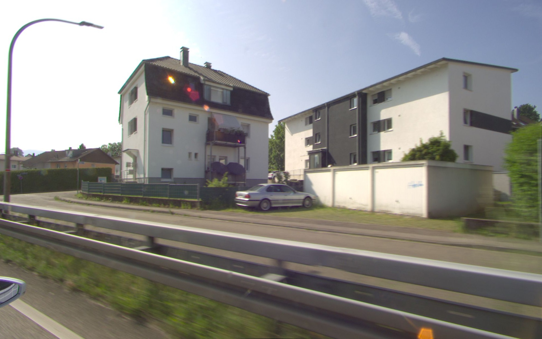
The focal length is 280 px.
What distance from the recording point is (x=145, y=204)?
58.6 ft

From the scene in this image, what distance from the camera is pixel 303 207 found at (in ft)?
54.3

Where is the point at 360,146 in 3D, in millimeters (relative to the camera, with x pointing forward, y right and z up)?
(27597, 8892, 2661)

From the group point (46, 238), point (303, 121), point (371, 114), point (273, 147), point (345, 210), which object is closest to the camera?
point (46, 238)

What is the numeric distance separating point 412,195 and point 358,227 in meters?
3.99

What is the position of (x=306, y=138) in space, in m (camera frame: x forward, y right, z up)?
(37.43, 4.72, 4.68)

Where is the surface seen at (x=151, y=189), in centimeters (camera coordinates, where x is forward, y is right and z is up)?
(1794, -774, -95)

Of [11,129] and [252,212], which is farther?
[252,212]

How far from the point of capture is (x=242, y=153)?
27102 mm

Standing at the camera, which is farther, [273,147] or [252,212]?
[273,147]

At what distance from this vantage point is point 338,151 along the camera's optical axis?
30310 mm

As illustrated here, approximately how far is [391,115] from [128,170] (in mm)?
25866

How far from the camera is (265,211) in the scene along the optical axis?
14.7 metres

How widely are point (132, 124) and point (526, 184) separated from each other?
28.5m

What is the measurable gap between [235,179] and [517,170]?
1866cm

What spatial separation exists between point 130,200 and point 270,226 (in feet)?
40.9

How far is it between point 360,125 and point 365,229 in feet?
63.8

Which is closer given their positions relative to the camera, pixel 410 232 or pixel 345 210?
pixel 410 232

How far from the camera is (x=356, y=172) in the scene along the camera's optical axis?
15525 mm

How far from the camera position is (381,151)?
86.9 ft

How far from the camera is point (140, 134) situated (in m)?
23.8

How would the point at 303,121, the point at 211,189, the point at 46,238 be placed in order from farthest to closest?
1. the point at 303,121
2. the point at 211,189
3. the point at 46,238

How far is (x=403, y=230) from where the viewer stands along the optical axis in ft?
32.0
